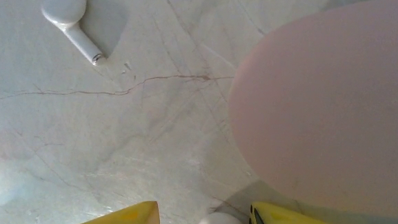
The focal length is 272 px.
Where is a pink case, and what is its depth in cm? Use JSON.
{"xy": [334, 114], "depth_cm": 5.0}
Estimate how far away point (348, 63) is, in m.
0.048
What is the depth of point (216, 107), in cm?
9.2
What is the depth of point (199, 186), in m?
0.103
